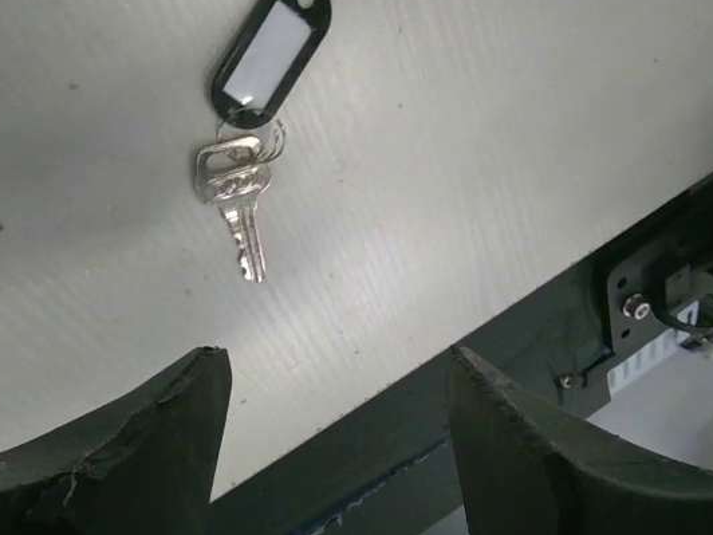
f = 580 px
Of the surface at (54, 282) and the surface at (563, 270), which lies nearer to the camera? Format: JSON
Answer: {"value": "surface at (54, 282)"}
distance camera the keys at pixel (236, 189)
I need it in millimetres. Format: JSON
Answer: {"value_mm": 174}
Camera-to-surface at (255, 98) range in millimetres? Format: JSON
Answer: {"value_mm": 162}
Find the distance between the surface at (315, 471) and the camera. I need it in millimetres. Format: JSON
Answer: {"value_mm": 261}
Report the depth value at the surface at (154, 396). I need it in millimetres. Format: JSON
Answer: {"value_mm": 104}
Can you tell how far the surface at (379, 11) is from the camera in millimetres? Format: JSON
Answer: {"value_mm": 168}
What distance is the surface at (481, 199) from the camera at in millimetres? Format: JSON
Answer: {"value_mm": 219}
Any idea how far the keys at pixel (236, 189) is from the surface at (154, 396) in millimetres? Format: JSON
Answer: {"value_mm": 84}
